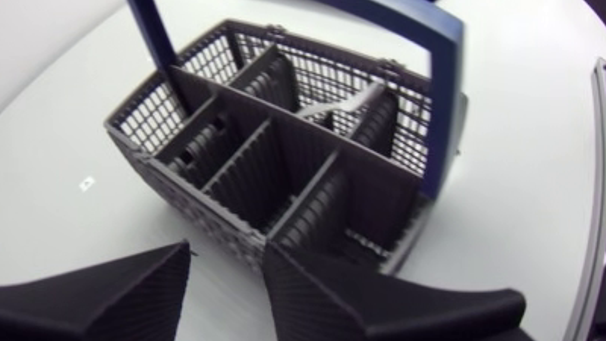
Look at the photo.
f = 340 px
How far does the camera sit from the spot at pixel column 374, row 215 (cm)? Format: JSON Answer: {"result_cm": 23.8}
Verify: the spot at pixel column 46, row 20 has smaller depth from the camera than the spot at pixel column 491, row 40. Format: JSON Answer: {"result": false}
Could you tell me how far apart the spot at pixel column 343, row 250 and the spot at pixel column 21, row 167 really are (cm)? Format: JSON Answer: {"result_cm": 45.2}
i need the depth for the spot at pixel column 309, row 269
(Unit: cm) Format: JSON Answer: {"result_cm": 7.8}
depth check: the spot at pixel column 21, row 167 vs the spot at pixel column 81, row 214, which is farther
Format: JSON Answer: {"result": "spot at pixel column 21, row 167"}
